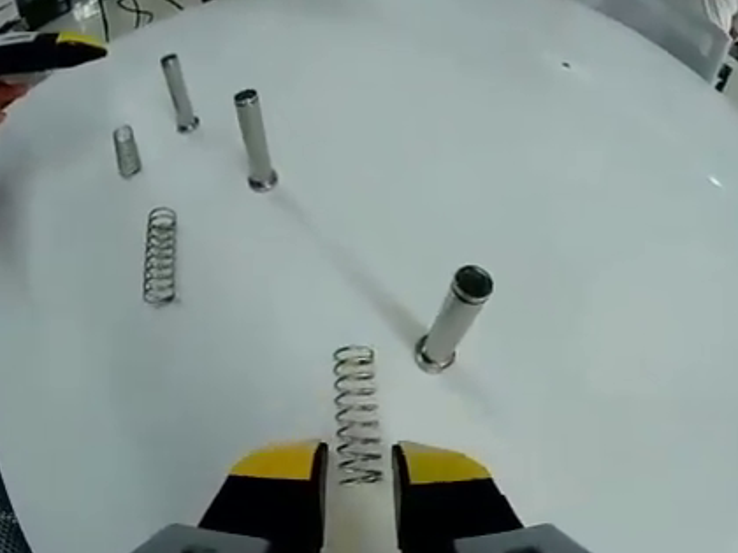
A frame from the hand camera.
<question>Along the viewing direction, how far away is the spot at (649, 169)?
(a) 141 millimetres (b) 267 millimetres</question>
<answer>b</answer>
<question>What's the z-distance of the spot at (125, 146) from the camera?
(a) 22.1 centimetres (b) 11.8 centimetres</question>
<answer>a</answer>
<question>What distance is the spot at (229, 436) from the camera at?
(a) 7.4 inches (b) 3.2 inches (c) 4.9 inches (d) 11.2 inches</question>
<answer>c</answer>
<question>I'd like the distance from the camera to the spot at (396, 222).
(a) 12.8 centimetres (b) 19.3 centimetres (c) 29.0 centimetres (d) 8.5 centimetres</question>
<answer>b</answer>
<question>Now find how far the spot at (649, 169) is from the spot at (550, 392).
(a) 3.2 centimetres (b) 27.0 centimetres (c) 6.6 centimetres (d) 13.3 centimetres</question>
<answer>b</answer>
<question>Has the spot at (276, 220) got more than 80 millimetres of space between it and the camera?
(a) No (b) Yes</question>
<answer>b</answer>
